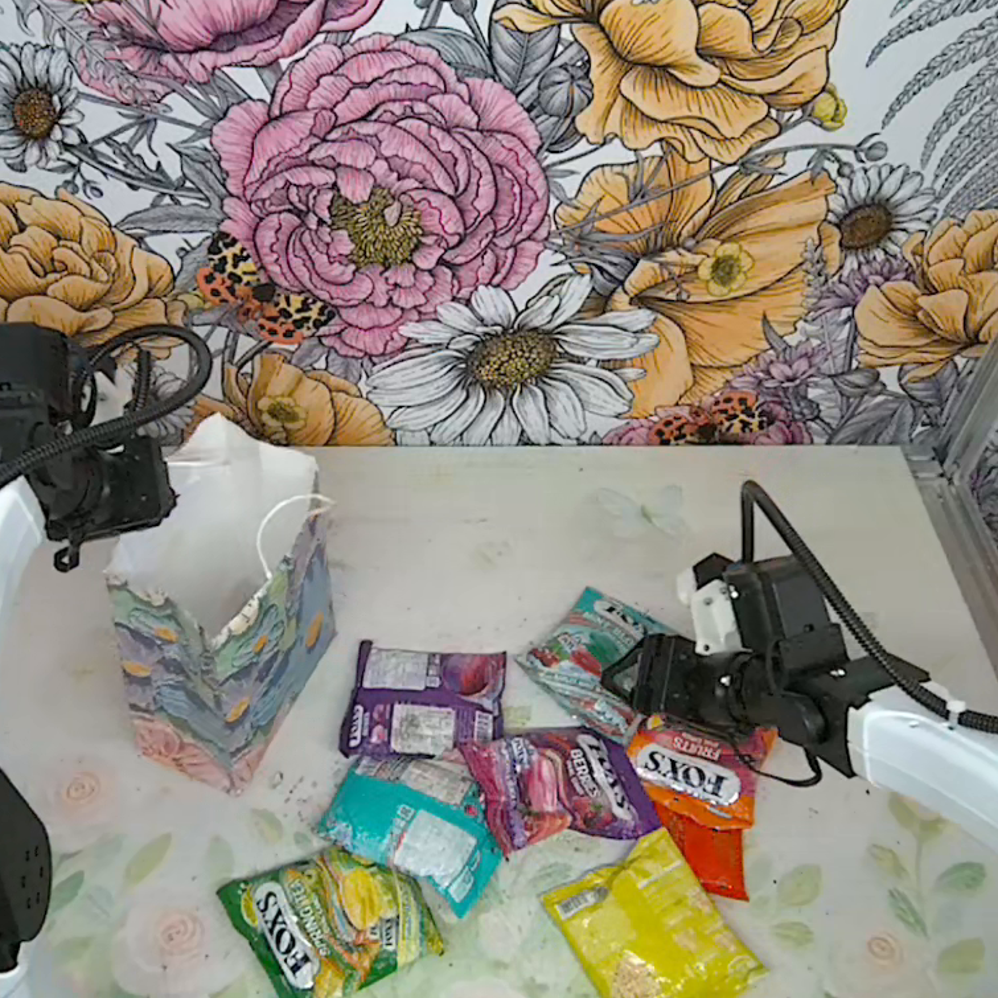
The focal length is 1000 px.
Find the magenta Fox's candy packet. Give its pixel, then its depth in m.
(524, 785), 0.918 m
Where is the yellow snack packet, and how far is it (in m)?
(661, 948), 0.830 m
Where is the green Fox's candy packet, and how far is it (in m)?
(339, 923), 0.842 m
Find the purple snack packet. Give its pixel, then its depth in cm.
(407, 701), 98.2 cm
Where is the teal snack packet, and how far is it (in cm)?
(421, 813), 89.5 cm
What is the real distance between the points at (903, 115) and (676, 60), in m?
0.23
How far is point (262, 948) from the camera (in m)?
0.83
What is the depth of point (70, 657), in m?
1.03
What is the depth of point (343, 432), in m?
1.26
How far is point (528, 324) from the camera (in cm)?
113.2
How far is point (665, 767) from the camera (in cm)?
94.7
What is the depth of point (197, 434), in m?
0.90
